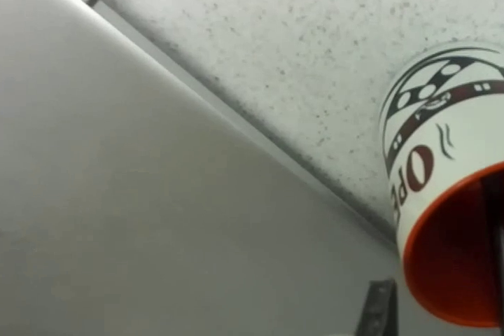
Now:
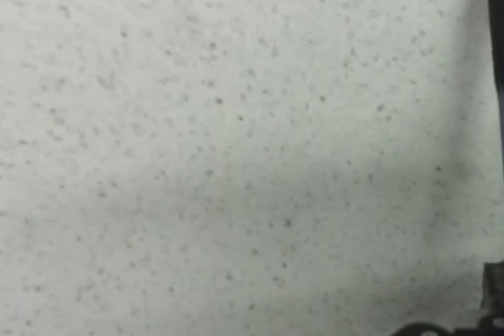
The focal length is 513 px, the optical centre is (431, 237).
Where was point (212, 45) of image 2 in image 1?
out of view
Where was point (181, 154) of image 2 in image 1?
out of view
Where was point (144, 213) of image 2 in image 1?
out of view
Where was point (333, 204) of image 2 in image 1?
out of view
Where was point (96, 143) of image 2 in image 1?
out of view
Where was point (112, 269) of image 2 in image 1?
out of view
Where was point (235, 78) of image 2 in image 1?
out of view
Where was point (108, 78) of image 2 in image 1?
out of view
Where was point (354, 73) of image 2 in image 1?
out of view
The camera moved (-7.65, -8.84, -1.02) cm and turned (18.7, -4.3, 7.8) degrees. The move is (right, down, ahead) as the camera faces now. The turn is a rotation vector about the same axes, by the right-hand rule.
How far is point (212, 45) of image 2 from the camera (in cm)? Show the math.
Match in image 1: out of view, so can't triangulate
Depth ≈ 16.8 cm
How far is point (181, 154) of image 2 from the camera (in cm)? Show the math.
Match in image 1: out of view, so can't triangulate
Depth ≈ 17.8 cm
